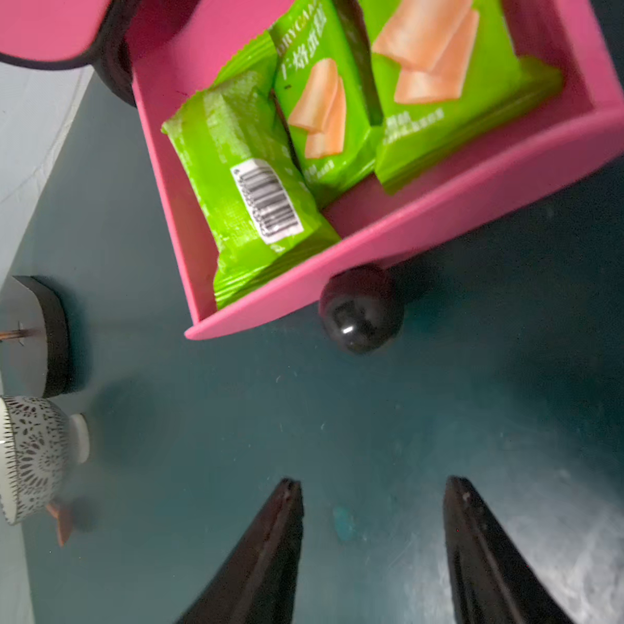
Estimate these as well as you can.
gap between jaw tips and the round knob?
5.3 centimetres
